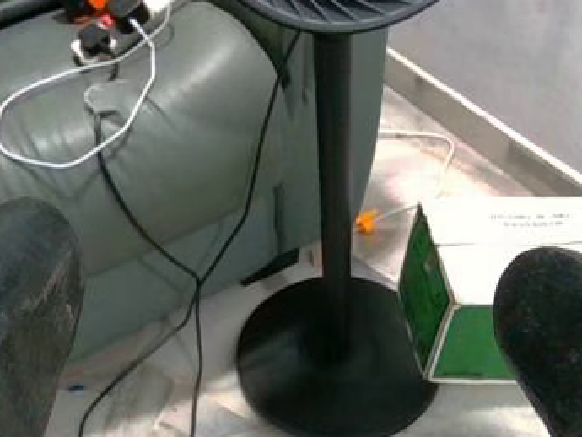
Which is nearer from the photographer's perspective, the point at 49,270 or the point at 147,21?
the point at 49,270

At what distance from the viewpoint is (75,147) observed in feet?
2.46

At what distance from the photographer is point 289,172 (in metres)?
0.97

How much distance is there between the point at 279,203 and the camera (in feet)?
3.29

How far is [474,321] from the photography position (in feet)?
2.86

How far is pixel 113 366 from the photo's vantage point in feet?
3.36

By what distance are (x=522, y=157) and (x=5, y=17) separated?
2.930 feet

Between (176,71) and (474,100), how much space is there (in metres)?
0.72

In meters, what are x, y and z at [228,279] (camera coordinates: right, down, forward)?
(-0.096, 0.093, 1.046)

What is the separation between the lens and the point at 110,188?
30.07 inches

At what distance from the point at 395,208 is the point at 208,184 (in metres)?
0.52

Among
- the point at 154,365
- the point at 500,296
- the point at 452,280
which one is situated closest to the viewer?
the point at 500,296

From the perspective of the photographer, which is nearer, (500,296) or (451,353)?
(500,296)

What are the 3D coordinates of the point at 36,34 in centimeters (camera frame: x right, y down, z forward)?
(-36.4, -26.2, 96.3)

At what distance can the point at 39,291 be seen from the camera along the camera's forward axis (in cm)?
7.9

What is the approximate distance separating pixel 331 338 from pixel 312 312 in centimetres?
8.6

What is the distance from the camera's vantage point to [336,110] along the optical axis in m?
0.75
